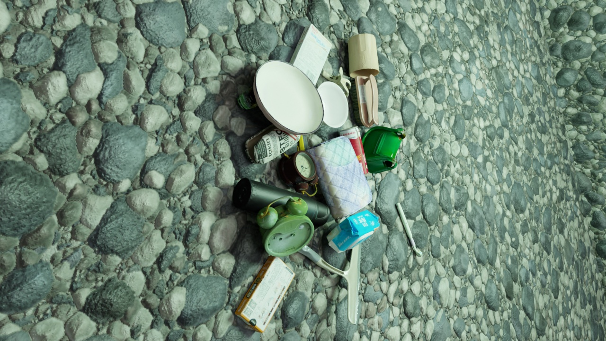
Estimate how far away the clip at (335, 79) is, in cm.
119.1
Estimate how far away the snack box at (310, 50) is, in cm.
112.9
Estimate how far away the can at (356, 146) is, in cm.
117.0
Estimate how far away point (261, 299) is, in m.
0.945
